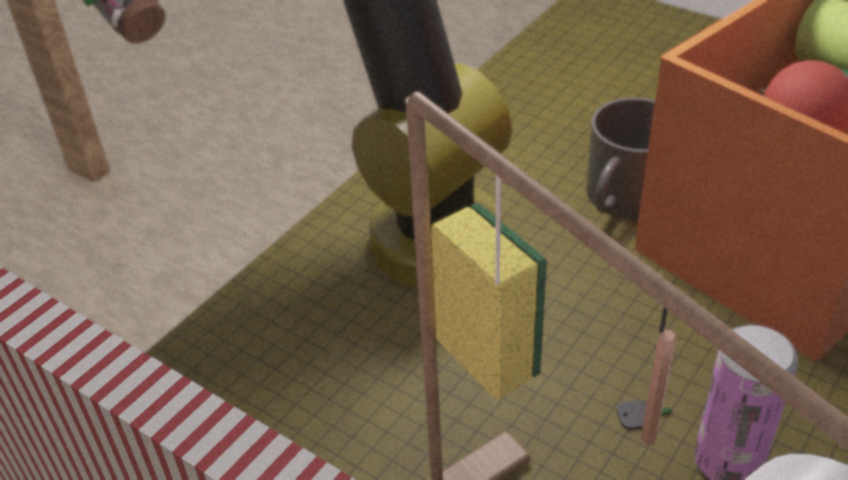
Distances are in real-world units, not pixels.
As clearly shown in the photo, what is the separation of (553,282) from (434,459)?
27.5 cm

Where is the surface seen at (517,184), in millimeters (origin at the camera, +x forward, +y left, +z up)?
(450, -43, 26)

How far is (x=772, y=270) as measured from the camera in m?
0.833

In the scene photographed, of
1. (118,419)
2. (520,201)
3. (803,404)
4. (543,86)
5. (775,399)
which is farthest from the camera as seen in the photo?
(543,86)

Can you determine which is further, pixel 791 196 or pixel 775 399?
pixel 791 196

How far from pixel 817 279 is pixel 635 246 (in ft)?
0.642

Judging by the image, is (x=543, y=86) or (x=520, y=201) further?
(x=543, y=86)

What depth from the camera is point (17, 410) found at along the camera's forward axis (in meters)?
0.325

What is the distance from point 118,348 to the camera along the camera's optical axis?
28.4cm

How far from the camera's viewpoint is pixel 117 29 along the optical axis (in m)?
1.115

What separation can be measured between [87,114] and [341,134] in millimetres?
538

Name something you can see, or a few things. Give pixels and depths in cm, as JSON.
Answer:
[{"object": "can", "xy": [742, 411], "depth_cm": 69.3}]

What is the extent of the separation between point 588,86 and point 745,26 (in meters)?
0.319

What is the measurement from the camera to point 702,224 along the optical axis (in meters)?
0.870

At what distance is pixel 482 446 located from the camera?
2.566 feet

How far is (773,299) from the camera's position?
33.40 inches

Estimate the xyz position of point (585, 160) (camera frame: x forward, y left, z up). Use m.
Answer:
(1.069, -0.177, 0.087)

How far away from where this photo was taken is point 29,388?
0.301 m
